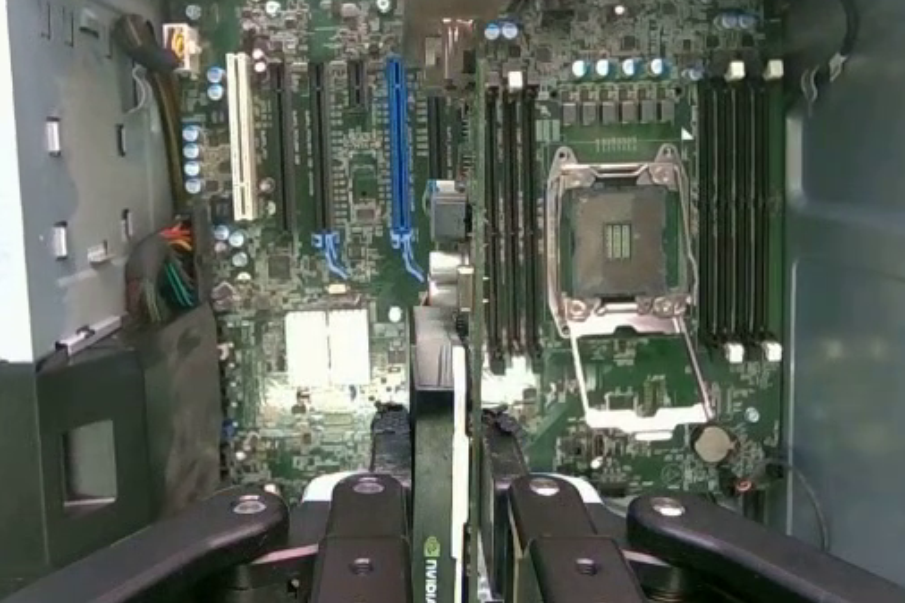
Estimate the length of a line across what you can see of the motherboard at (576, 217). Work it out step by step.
True size ≈ 30.5 cm
Edges: (212, 225), (781, 213)
Apparent size = √((781 - 212)² + (225 - 213)²) = 569 px
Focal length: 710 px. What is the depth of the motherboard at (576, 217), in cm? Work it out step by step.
Depth = focal length · true size / apparent size = 710 · 30.5 / 569 = 38.1 cm
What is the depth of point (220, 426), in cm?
36.3
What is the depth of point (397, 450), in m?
0.13
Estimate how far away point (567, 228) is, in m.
0.38
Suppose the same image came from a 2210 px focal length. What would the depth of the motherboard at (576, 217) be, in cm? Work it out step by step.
Depth = focal length · true size / apparent size = 2210 · 30.5 / 569 = 118.5 cm
